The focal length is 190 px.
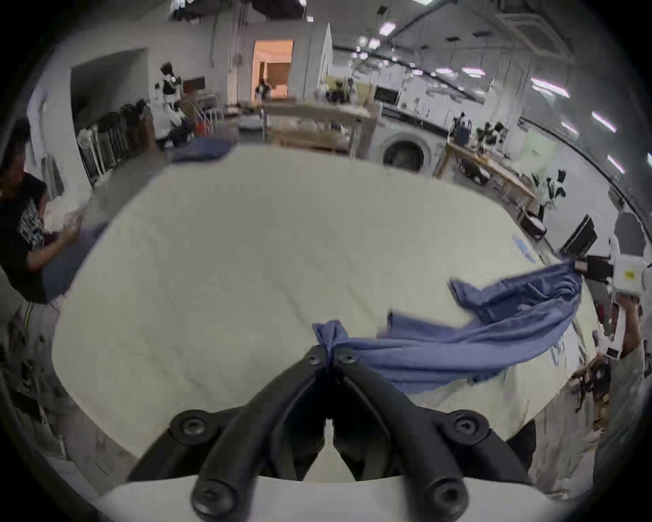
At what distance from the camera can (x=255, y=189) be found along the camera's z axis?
1.804 ft

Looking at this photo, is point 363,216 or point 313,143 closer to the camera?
point 363,216

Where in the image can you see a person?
(22, 220)

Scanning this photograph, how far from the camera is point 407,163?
138.5cm

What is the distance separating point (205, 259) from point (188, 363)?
0.217 m

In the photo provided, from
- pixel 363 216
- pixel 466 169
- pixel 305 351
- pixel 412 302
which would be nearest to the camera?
pixel 305 351

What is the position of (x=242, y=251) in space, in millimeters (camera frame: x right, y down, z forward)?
(-182, -22, 395)

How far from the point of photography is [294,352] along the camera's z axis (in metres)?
0.291

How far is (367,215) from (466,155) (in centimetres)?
147.6

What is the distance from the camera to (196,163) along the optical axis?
2.019ft

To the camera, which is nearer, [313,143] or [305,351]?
[305,351]

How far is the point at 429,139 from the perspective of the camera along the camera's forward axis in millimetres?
1164

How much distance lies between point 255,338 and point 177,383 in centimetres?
16.2

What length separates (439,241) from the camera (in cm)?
55.3

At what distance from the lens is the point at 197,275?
33.5 cm

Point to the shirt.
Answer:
(424, 349)

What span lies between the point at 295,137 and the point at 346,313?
1.615m

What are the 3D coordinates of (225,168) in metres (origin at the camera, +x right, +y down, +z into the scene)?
(-0.382, -0.351, 0.615)

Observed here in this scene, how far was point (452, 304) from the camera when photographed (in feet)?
1.339
